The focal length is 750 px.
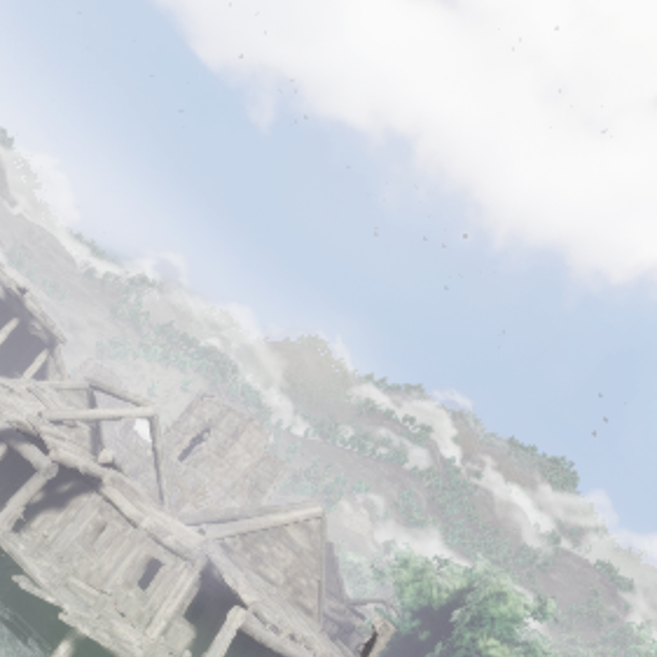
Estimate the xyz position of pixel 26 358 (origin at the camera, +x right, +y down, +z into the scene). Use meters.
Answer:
(-15.32, 1.77, 36.94)

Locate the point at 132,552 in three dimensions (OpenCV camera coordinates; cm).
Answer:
(-567, 655, 2041)

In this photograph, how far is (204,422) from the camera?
42.7m

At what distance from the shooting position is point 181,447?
139 feet

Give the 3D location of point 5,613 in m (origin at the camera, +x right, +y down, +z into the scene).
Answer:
(-9.35, 8.32, 20.02)

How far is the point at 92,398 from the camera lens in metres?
32.8

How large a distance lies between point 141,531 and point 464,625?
21.4 m

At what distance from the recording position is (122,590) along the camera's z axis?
64.5ft

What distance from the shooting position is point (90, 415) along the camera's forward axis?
2712cm

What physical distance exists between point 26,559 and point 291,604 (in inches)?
365

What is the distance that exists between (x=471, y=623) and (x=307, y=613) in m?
14.3

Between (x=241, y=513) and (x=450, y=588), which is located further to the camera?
(x=450, y=588)

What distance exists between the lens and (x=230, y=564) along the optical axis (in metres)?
19.2

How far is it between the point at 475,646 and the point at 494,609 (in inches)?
82.2

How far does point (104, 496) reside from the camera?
22162 millimetres

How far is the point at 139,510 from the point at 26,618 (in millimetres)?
4453

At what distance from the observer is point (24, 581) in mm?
17904

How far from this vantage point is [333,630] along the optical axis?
150 feet

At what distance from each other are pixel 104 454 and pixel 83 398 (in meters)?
11.1
